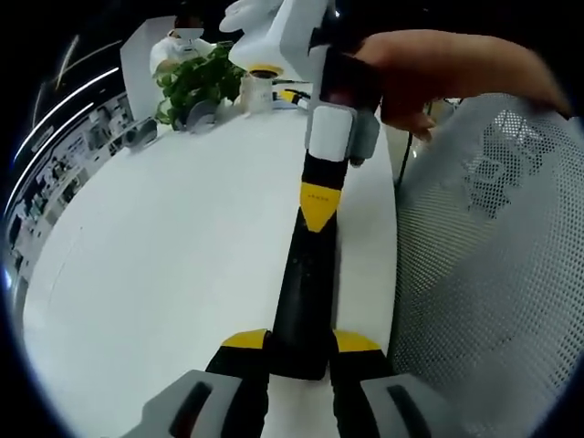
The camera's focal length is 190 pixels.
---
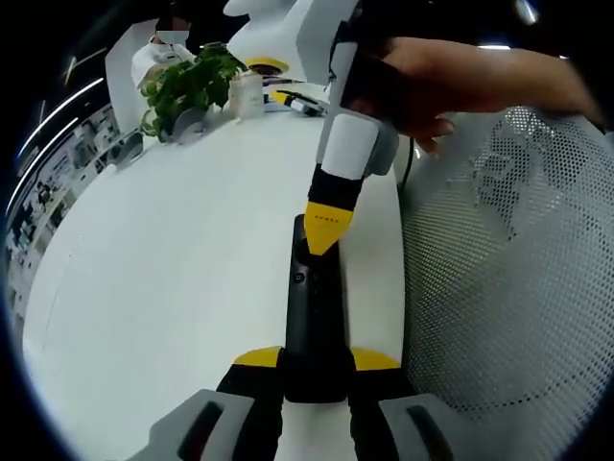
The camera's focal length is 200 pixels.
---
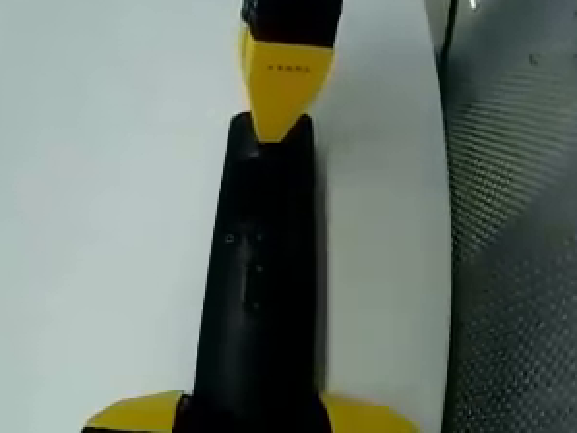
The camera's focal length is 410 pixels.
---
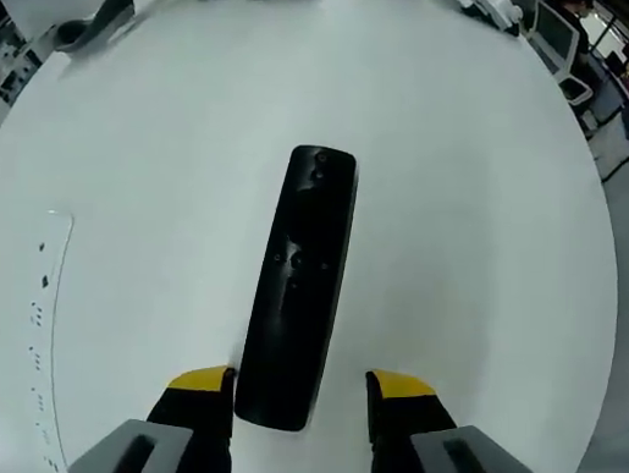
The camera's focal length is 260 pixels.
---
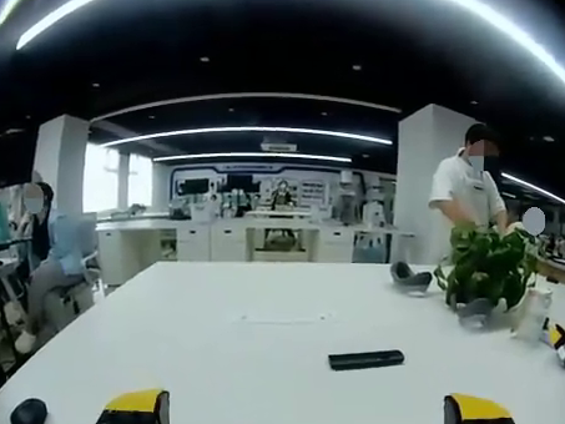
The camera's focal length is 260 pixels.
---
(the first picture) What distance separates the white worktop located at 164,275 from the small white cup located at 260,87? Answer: Roughly 51.1cm.
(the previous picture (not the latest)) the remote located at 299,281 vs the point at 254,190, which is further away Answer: The point at 254,190 sits farther back.
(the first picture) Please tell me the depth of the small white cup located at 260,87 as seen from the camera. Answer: It's about 40.4cm away.
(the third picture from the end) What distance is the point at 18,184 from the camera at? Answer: 16.6cm.
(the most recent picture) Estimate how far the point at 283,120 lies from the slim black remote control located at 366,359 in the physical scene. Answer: It comes to 469.8cm.
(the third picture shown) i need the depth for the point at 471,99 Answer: It's about 19.9cm away.
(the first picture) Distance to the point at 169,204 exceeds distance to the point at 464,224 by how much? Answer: About 11.2cm further away.
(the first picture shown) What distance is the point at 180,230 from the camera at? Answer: Roughly 18.8cm.
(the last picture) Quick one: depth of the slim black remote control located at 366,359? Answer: The depth is 41.2cm.
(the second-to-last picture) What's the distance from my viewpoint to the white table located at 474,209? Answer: The white table located at 474,209 sits about 14.8cm away.
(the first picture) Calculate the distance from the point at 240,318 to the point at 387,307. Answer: Approximately 11.2cm.
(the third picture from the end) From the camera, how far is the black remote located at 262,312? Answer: 12.5cm from the camera.
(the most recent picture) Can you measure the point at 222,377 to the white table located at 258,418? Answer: roughly 11.6cm
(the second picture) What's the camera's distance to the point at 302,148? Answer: I'd estimate 30.0cm.
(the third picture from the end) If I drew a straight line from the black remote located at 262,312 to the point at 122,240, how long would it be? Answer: About 6.7cm.
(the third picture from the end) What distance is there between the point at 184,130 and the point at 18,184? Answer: About 8.8cm.
